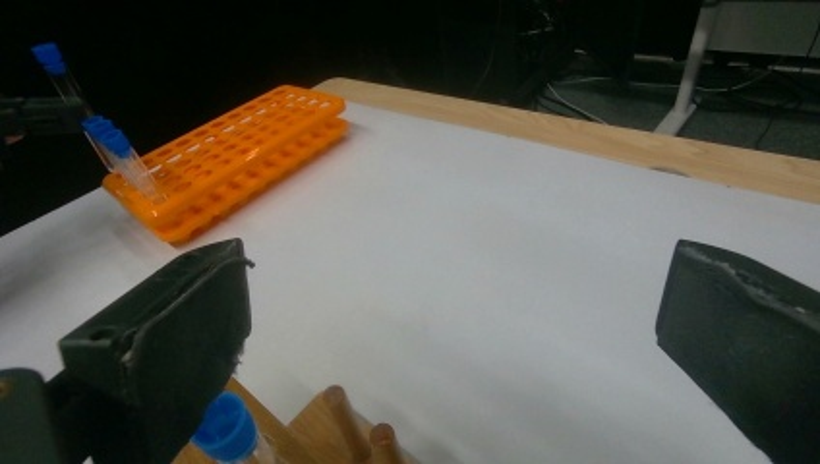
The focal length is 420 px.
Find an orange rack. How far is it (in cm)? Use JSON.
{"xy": [221, 165], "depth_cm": 41.7}
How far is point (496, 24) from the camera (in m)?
1.448
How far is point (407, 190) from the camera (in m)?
0.408
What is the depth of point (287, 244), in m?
0.376
